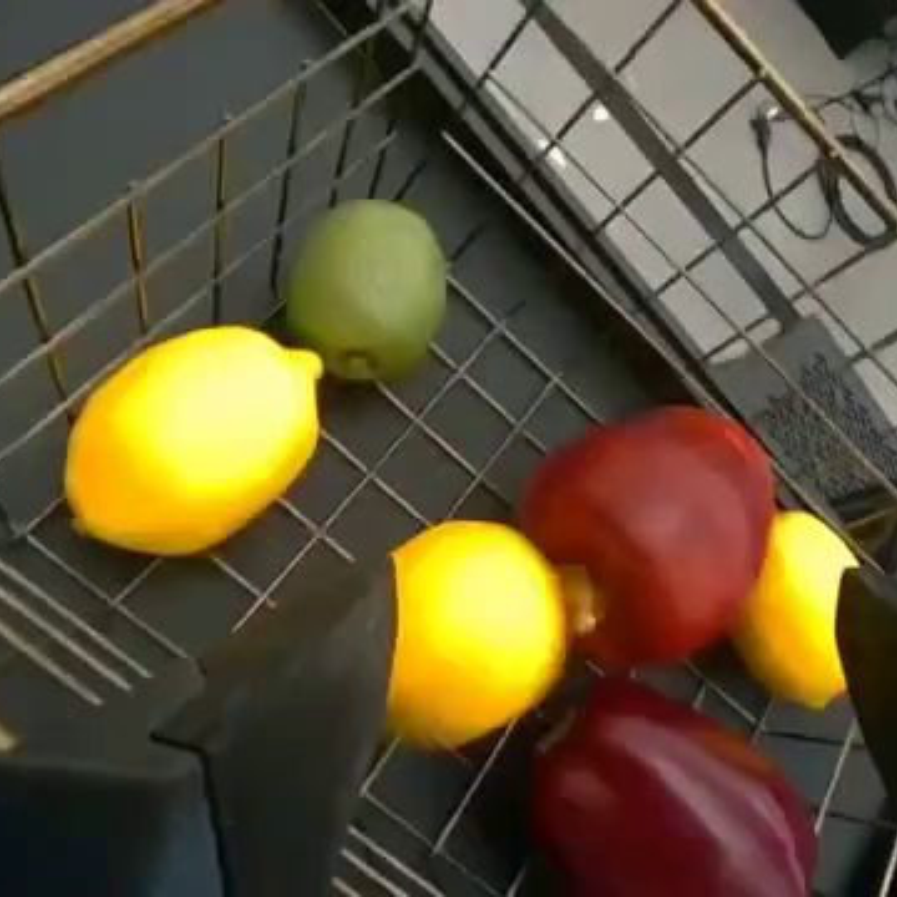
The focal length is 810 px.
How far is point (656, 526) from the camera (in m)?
0.240
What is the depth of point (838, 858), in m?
0.307
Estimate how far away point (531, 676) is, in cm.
22.3
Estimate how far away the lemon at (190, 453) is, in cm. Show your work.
Physical span ≈ 5.8 cm
Endpoints: (187, 553), (196, 329)
Apparent span = √((196 - 187)² + (553 - 329)²) = 224 px
Depth = focal length × physical span / apparent span = 810 × 5.8 / 224 = 21.0 cm
